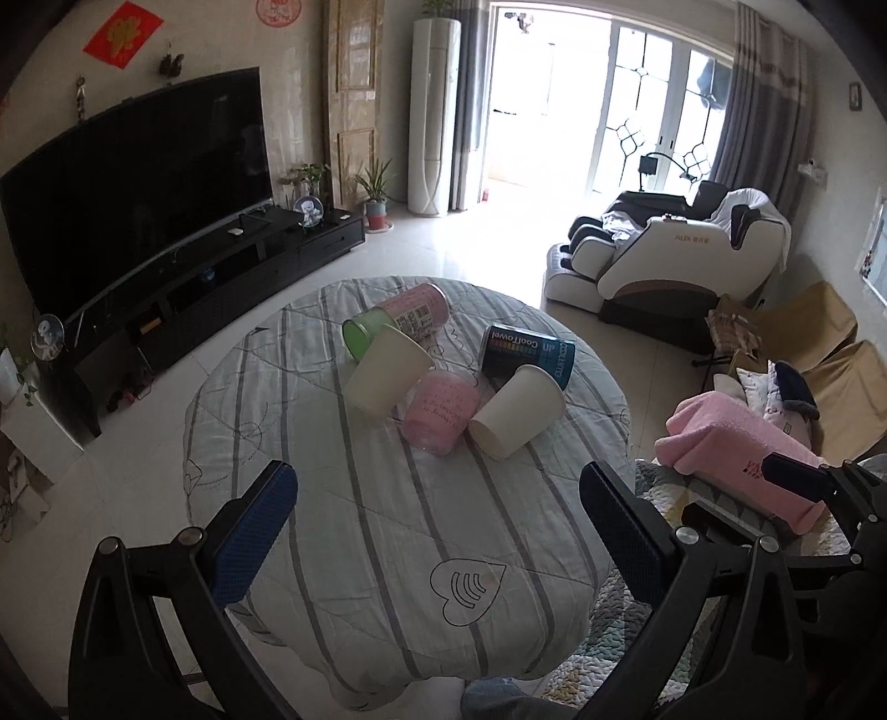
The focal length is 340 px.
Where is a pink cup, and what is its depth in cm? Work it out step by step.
Position in the image: (444, 403)
Edges: (421, 448), (457, 376)
Size in pixels = sqrt((457 - 421)^2 + (448 - 376)^2) = 80 px
Real size: about 8.3 cm
Distance = focal length * real size / size in pixels = 340 * 8.3 / 80 = 35.3 cm
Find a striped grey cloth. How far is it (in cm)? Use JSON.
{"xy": [411, 566], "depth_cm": 26.2}
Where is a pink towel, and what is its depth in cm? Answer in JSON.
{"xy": [719, 441], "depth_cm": 56.5}
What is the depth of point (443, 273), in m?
2.01
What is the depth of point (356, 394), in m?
0.34
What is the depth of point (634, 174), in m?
2.02
